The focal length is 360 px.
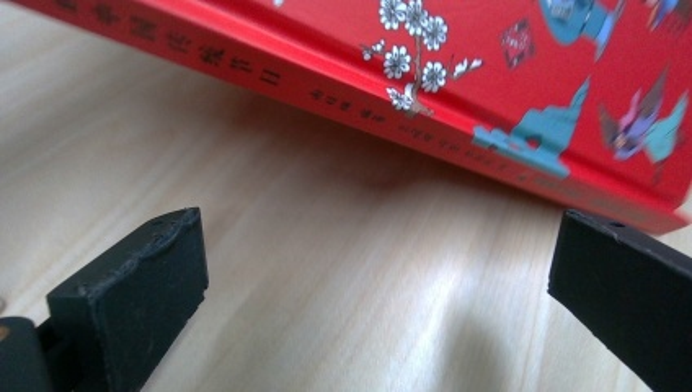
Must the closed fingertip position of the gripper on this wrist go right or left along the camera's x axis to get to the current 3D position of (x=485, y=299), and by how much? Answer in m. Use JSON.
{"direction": "right", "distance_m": 0.037}

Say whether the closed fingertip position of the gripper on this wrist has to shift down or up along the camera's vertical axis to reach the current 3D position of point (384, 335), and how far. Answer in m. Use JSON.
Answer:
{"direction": "down", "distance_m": 0.035}

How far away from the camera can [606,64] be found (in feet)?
0.348

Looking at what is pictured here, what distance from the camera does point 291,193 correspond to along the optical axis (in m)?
0.134

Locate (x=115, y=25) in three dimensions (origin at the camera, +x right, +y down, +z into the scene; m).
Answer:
(-0.050, -0.037, 0.076)

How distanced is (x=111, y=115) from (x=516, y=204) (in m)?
0.169

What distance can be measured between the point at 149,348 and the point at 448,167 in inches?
4.79

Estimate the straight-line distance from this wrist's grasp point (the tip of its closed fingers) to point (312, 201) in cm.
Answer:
2.9

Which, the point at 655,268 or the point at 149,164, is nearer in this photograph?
the point at 655,268

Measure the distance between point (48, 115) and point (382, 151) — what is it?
0.137 meters

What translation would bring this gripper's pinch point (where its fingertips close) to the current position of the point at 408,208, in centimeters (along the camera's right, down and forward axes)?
(1.4, -0.3, 2.1)

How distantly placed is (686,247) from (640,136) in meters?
0.064

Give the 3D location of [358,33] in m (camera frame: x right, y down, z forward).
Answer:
(0.003, -0.041, 0.089)

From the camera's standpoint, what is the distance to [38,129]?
138 millimetres

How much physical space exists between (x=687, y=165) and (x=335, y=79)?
119 mm

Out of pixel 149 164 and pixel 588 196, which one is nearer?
pixel 588 196

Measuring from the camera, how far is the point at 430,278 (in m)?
0.120

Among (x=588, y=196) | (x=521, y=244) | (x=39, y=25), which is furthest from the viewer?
(x=39, y=25)

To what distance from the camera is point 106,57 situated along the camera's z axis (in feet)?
0.544

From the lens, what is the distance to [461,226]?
5.22 inches

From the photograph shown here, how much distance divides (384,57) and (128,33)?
0.194 ft

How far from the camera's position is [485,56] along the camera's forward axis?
8.6 centimetres

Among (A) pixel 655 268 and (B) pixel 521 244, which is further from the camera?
(B) pixel 521 244

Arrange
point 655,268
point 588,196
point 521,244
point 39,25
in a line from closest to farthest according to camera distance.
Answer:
point 655,268, point 588,196, point 521,244, point 39,25

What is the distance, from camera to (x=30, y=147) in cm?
13.3

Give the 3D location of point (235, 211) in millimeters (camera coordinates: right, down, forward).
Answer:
(-39, 5, 127)

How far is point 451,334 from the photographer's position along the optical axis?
11.0cm
